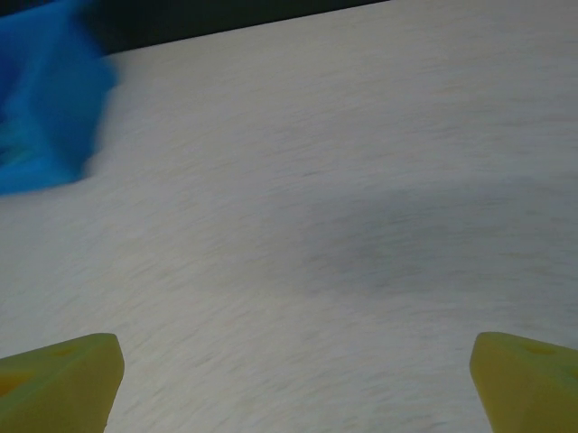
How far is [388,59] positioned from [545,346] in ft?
1.37

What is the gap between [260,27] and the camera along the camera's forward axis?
0.52 m

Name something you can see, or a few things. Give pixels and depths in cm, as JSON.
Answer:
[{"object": "bin", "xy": [45, 117], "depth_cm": 39.5}]

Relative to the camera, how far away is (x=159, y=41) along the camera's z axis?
1.858 feet

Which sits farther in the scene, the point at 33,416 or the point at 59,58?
the point at 59,58

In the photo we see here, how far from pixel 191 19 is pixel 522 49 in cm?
44.7

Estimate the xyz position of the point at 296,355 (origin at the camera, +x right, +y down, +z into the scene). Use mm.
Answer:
(5, 110, 286)

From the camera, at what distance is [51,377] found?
6.8 cm

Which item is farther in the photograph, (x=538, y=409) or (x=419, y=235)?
(x=419, y=235)

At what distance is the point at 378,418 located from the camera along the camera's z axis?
0.829ft

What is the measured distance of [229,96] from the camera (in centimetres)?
46.2

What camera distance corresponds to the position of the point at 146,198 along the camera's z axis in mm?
409

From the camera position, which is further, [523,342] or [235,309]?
[235,309]

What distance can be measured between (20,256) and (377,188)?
0.41 m

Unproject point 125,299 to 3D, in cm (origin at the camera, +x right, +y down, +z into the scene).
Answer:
(-16.4, 7.9, 34.9)

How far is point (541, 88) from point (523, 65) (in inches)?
1.52

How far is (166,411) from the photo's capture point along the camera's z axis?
0.29 metres

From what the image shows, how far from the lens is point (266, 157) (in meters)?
0.40
